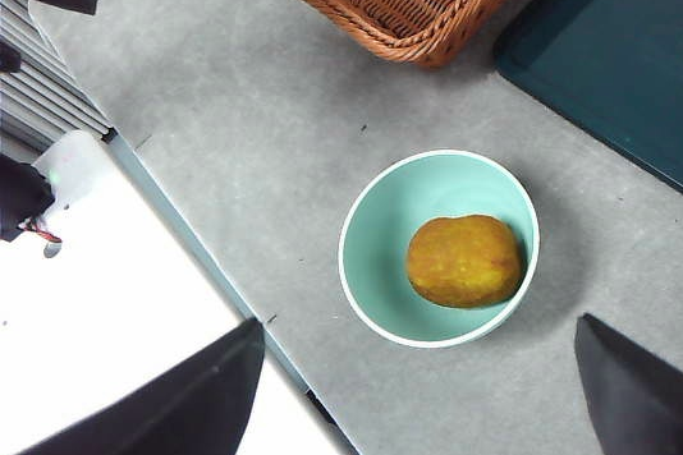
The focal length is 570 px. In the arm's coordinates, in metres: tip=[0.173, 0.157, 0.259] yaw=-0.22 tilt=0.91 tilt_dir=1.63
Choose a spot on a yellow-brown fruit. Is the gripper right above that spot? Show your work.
Yellow-brown fruit: at (463, 260)
Where the gripper would land: (555, 442)
Offset right in the picture: about -0.037 m
Offset up in the picture: about 0.094 m
Picture right, in the arm's axes = (cos(yaw), sin(yaw)) = (cos(-0.22), sin(-0.22)) = (0.976, -0.218)
Picture up, in the arm's axes = (-sin(yaw), cos(yaw)) = (0.218, 0.976)
Move = offset right * picture right + offset up * picture up = -0.037 * (0.976, -0.218) + 0.094 * (0.218, 0.976) = (-0.016, 0.100) m
New position = tip + move = (0.173, 0.157) + (-0.016, 0.100) = (0.157, 0.257) m
Distance to move = sqrt((-0.016)^2 + 0.100^2) = 0.101 m
Lined up (within 0.02 m)? 0.101 >= 0.02, so no
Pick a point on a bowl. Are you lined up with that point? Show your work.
Bowl: at (381, 238)
Where the gripper would land: (555, 442)
Offset right in the picture: about -0.096 m
Offset up in the picture: about 0.120 m
Picture right, in the arm's axes = (cos(yaw), sin(yaw)) = (cos(-0.22), sin(-0.22)) = (0.976, -0.218)
Picture up, in the arm's axes = (-sin(yaw), cos(yaw)) = (0.218, 0.976)
Move = offset right * picture right + offset up * picture up = -0.096 * (0.976, -0.218) + 0.120 * (0.218, 0.976) = (-0.068, 0.138) m
New position = tip + move = (0.173, 0.157) + (-0.068, 0.138) = (0.105, 0.295) m
Distance to move = sqrt((-0.068)^2 + 0.138^2) = 0.154 m
Lined up (within 0.02 m)? 0.154 >= 0.02, so no
